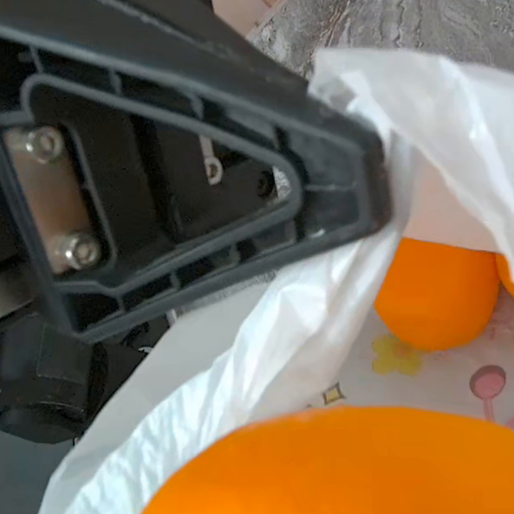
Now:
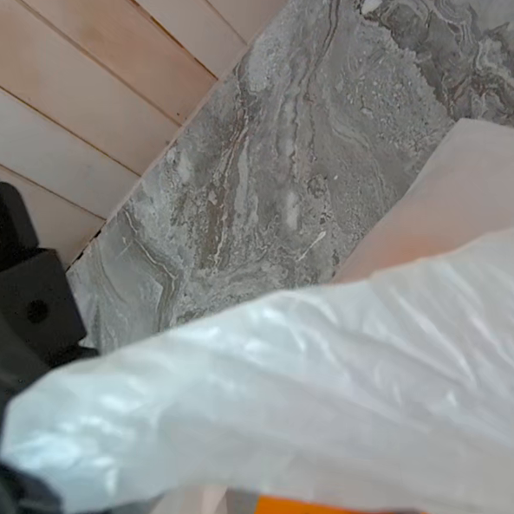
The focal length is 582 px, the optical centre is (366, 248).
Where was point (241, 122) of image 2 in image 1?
[342, 3]
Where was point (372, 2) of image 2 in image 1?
out of view
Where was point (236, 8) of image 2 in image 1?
out of view
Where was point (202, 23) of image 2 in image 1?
out of view
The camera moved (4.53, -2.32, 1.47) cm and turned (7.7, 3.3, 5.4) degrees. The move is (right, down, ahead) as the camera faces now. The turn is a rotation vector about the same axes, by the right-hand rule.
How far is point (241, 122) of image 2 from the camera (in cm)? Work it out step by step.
In image 1: (342, 3)
Lens distortion: small, but non-square pixels can throw off triangulation
Depth: about 52.3 cm
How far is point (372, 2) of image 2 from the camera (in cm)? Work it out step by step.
In image 1: out of view, so can't triangulate
Depth: about 48.8 cm
